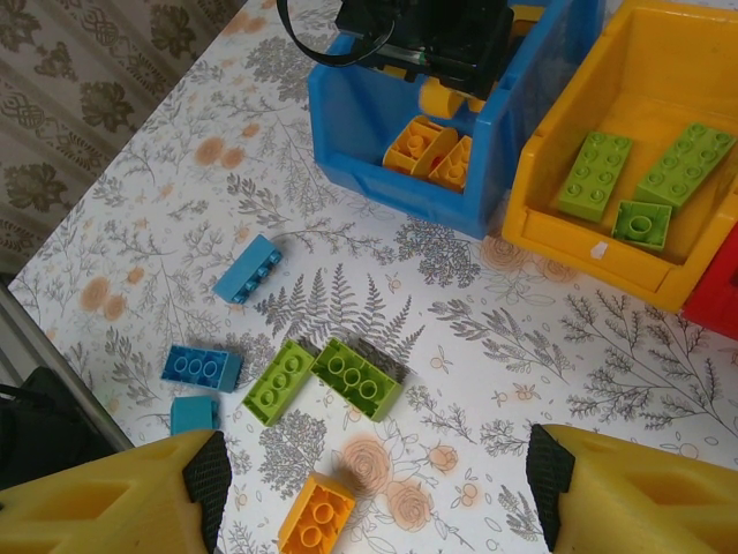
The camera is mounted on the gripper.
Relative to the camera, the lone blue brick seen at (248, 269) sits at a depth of 390 mm.
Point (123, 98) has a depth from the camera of 618 mm.
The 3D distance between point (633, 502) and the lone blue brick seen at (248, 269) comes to 361 mm.
